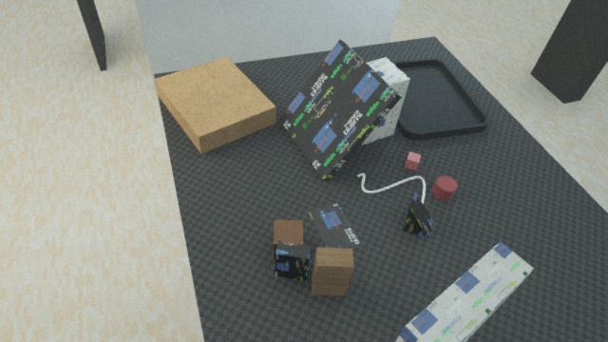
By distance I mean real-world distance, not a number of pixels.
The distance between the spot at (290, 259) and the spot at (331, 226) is 12.8 cm.
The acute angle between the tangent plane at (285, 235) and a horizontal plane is 0°.
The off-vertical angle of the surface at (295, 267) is 0°.
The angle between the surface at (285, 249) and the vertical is 89°.
